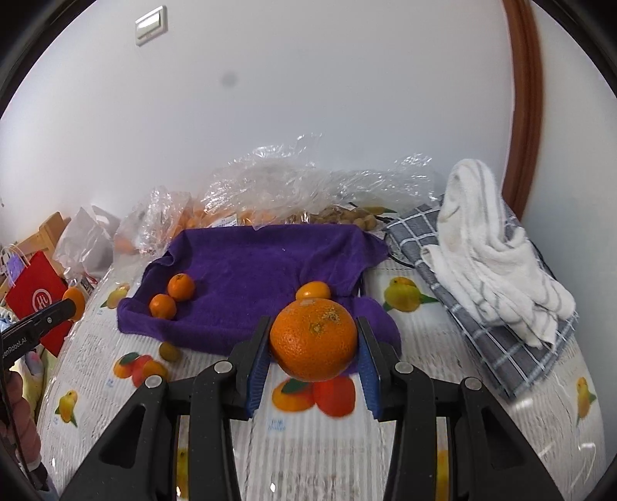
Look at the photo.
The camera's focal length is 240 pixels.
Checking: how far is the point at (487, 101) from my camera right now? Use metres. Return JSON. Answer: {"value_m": 0.312}
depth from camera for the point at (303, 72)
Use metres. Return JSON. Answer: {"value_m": 0.328}
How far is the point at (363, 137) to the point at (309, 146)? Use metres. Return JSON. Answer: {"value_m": 0.121}
